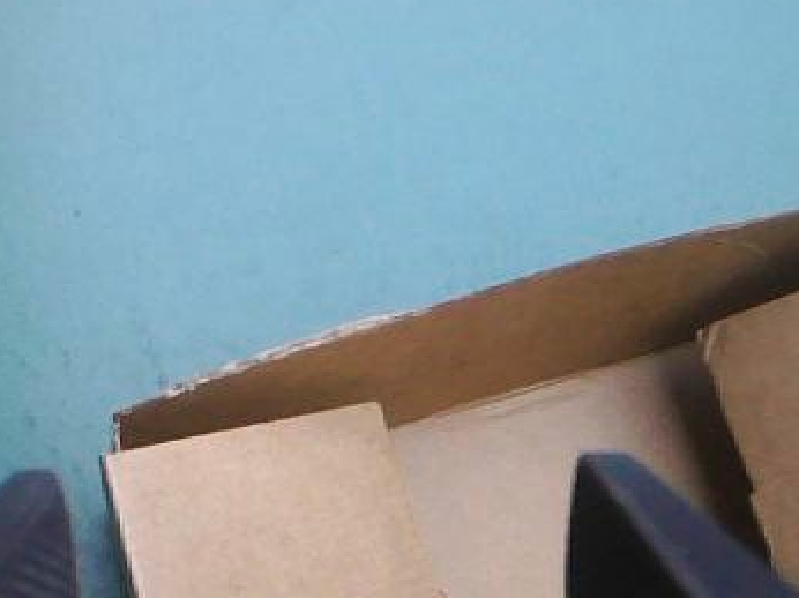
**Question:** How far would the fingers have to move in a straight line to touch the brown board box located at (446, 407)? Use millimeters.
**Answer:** Around 295 mm to the brown board box located at (446, 407).

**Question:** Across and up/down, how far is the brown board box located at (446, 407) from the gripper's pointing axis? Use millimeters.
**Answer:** Aligning the claw with the brown board box located at (446, 407) in the tool frame takes 49 mm to the right and 128 mm down.

